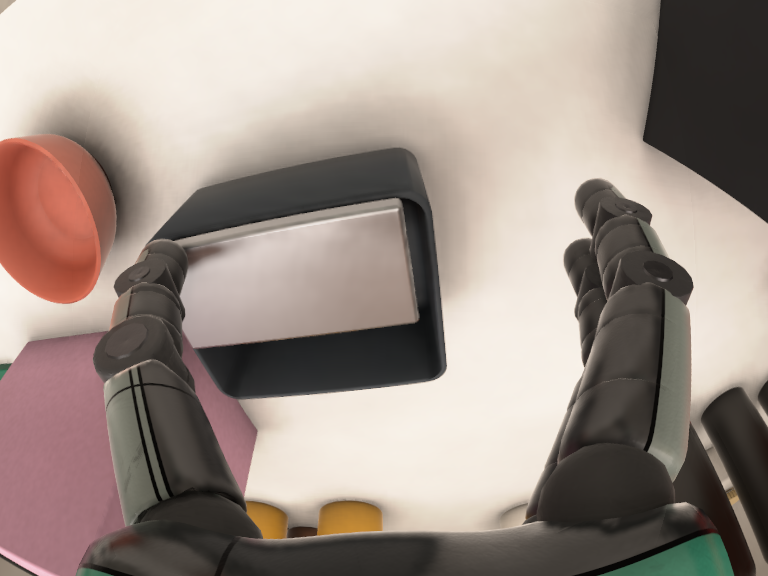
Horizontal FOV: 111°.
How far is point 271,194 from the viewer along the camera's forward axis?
153mm

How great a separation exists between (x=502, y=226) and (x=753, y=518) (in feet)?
1.330

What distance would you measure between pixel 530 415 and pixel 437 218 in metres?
0.205

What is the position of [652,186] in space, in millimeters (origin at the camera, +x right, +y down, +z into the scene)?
(157, -59, 190)

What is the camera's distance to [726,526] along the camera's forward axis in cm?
21.0

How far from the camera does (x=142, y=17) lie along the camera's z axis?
5.28 inches

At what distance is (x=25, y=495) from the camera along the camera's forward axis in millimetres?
133

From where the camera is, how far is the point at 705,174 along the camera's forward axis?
0.423 feet

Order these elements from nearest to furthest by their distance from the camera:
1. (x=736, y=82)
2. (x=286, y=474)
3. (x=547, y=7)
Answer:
(x=736, y=82) → (x=547, y=7) → (x=286, y=474)

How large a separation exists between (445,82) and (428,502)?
423mm

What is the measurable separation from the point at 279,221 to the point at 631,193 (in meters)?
0.192

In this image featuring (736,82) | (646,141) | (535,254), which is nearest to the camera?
(736,82)

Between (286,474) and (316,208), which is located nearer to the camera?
(316,208)

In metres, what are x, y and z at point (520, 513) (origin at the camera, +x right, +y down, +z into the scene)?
(0.170, 0.282, 0.421)

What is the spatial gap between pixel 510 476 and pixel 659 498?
404 mm

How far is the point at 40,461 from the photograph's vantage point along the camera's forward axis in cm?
15.2

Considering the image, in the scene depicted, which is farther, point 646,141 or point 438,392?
point 438,392

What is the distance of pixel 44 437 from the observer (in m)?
0.167

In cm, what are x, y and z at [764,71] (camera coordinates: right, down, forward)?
(14.0, -8.0, 8.1)

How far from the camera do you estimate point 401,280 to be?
0.140 m

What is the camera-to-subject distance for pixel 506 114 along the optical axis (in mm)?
171

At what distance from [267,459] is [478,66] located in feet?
1.191
